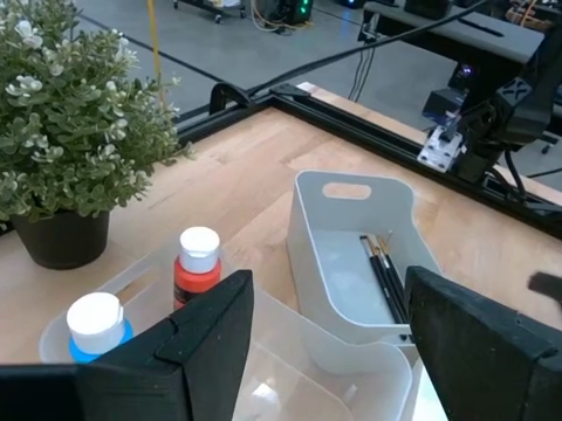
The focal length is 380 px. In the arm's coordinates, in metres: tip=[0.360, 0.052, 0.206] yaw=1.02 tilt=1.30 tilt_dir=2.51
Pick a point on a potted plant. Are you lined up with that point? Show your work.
Potted plant: pixel (26, 105)
Spot straight below the gripper: below the picture
Offset right in the picture ≈ -0.154 m
Offset up in the picture ≈ 0.127 m
Picture right, in the arm's axes = (cos(yaw), sin(yaw)) = (cos(1.02), sin(1.02)) = (0.523, 0.852)
Picture up, in the arm's axes = (-sin(yaw), cos(yaw)) = (-0.852, 0.523)
Move = offset right × picture right + offset up × picture up = -0.154 × (0.523, 0.852) + 0.127 × (-0.852, 0.523) = (-0.189, -0.065) m
Goal = tip + move = (0.360, 0.052) + (-0.189, -0.065) = (0.171, -0.013) m
Distance to move = √((-0.189)² + (-0.065)²) = 0.200 m
Lined up (within 0.02 m)? 0.200 ≥ 0.02, so no
